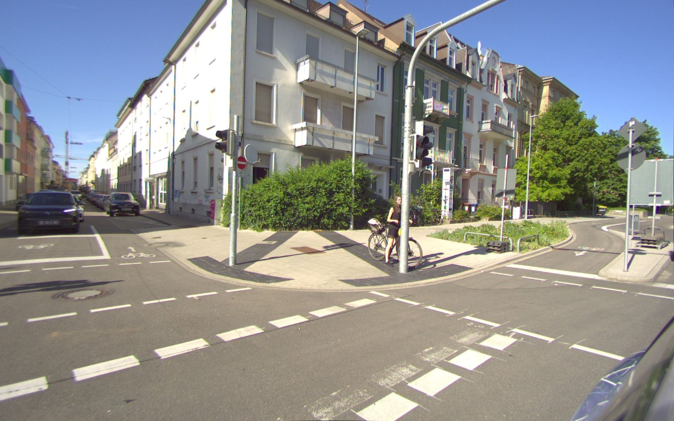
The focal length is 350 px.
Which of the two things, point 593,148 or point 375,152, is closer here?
point 375,152

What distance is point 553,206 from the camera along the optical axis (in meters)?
35.4

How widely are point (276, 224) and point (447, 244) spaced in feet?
23.6

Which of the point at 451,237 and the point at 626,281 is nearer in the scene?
the point at 626,281

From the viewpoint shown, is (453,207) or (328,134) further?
(453,207)

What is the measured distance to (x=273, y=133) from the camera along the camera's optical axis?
18799mm

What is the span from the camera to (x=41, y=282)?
20.5 feet

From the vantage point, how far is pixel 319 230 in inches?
593

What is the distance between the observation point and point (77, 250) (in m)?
9.70

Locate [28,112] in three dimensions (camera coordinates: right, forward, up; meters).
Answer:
(-44.40, 50.87, 13.26)

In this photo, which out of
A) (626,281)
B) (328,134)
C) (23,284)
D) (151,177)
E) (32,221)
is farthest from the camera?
(151,177)

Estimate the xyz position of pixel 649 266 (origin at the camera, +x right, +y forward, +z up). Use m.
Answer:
(7.53, 8.27, -1.38)

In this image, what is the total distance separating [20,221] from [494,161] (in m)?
37.1

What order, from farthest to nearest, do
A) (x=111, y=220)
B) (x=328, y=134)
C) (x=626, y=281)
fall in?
(x=111, y=220), (x=328, y=134), (x=626, y=281)

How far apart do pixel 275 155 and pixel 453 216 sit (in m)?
12.1

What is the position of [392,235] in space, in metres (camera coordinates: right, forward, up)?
(1.50, 8.75, -0.70)

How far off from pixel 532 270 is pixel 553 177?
105 feet

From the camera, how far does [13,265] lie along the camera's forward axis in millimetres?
7655

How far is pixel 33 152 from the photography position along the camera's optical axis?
6003 centimetres

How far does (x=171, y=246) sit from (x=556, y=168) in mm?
35538

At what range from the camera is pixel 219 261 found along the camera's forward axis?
8780 millimetres

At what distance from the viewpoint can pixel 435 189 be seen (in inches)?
893

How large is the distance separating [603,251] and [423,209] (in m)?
9.42
